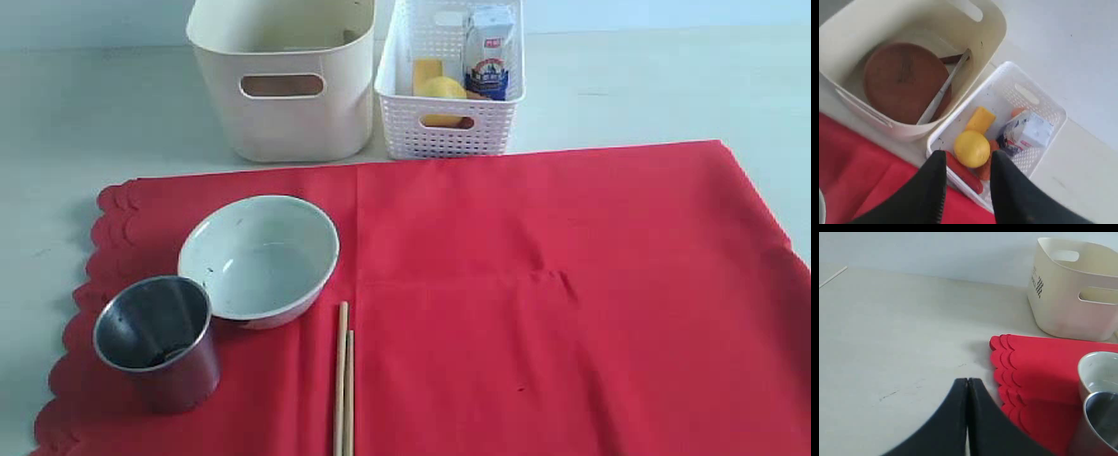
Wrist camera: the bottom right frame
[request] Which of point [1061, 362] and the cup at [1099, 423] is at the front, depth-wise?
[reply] Pretty sure it's the cup at [1099, 423].
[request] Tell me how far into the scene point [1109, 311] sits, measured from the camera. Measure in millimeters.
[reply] About 420 mm.
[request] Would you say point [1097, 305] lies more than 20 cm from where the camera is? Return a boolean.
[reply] True
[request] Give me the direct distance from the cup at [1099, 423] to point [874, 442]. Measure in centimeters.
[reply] Somewhere around 26.2 cm.
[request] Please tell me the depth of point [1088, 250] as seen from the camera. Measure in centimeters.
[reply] Roughly 58.0 cm from the viewpoint.
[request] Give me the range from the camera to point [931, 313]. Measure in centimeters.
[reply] Somewhere near 50.8 cm.
